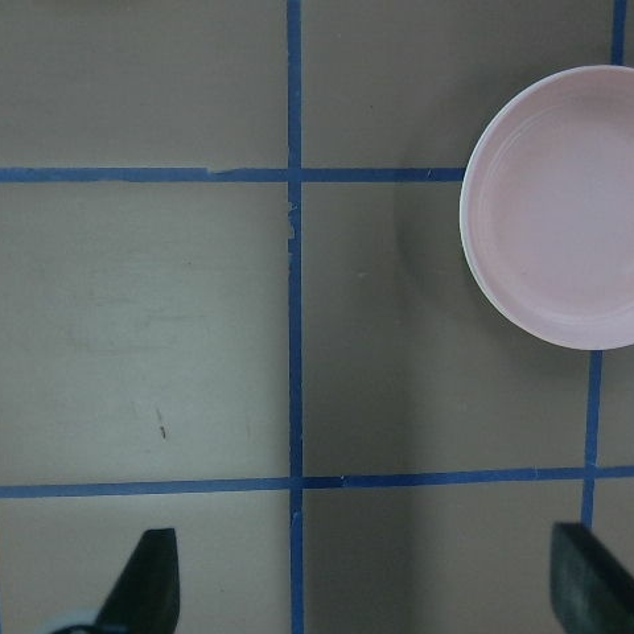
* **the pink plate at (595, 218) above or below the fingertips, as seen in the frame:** above
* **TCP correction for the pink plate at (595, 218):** 20 centimetres right and 10 centimetres up
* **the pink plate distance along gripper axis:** 33 centimetres
